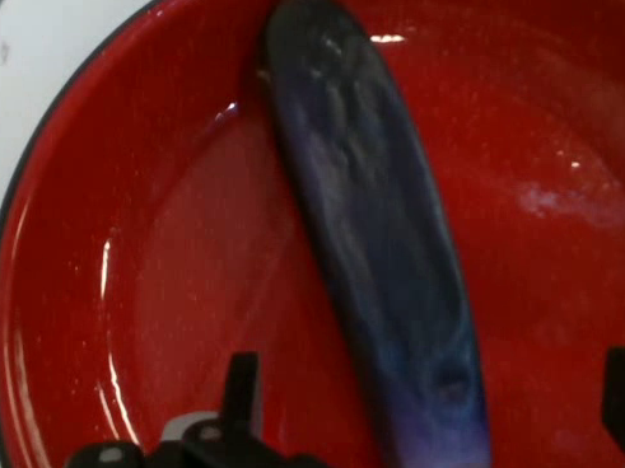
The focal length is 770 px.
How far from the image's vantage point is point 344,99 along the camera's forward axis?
0.759 feet

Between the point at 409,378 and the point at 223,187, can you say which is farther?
the point at 223,187

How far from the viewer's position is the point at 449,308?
0.214 metres

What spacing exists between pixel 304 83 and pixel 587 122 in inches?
3.86

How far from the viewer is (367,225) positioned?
0.722 feet

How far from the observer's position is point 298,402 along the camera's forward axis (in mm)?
233

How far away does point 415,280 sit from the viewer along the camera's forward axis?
216mm

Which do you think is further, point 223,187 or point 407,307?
point 223,187

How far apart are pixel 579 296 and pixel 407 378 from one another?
0.233 feet

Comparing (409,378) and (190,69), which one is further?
(190,69)

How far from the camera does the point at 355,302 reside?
0.216 m

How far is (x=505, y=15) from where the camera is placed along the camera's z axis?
0.854 feet

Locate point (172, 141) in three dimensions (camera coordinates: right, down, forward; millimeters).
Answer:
(-46, -30, 251)

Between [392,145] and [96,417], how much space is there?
0.383 ft

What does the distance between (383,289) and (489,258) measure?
0.051 meters

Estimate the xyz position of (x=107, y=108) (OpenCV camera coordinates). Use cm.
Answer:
(-6.1, -3.8, 23.0)

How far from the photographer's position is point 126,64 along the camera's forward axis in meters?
0.231

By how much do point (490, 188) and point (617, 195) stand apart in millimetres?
40

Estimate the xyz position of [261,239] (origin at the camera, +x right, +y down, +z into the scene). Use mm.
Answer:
(-17, 2, 250)

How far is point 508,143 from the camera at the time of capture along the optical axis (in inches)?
10.35

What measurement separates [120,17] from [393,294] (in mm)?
154
